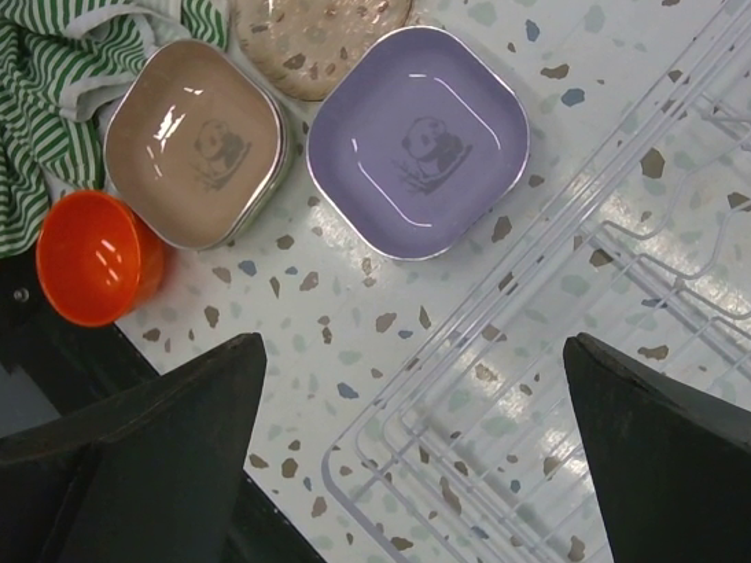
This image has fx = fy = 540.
Operator: Fingers closer to the tan plate at column 197, row 135 or the lilac plate at column 416, row 144? Answer in a sentence.
Robot: The lilac plate, it's closer.
